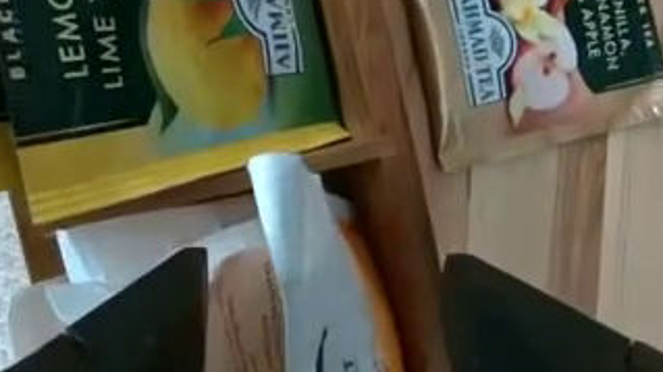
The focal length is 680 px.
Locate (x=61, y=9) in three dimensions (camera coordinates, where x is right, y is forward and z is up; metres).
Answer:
(-0.043, 0.102, 0.028)

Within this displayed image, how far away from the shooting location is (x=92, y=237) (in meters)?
0.112

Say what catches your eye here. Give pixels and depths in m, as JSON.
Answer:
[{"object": "orange-and-white tea bag", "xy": [306, 352], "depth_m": 0.115}]

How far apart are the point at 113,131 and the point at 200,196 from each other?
0.020m

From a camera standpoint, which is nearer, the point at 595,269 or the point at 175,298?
the point at 175,298

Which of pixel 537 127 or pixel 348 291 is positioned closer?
pixel 348 291

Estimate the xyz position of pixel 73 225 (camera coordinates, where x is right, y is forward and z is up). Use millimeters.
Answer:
(-41, 103, -6)

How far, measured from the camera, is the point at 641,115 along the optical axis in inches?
8.28

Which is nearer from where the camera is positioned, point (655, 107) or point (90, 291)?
point (90, 291)

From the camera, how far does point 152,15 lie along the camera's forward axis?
0.372ft

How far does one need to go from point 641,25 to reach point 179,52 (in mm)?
151

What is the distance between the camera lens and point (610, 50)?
0.669 ft

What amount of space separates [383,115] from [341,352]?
4.8cm

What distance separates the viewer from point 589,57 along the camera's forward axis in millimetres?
202

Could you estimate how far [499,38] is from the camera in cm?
19.4

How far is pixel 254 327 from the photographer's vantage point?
113 mm

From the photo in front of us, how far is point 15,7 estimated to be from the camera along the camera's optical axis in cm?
9.8

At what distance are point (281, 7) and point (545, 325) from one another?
0.276ft
